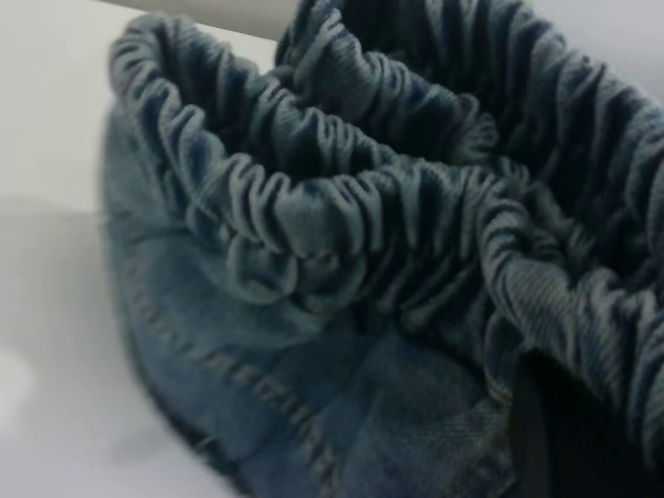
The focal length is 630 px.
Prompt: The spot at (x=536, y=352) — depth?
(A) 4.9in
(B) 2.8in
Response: A

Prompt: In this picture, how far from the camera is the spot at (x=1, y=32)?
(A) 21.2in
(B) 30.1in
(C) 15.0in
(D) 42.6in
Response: C

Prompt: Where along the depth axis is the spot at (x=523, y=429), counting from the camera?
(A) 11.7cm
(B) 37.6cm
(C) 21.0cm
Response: A

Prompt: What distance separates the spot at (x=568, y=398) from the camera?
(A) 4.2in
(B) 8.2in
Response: A

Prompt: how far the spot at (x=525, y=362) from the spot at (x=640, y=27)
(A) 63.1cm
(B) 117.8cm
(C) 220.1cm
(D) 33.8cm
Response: A

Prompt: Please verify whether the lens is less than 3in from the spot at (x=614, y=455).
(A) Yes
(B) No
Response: B

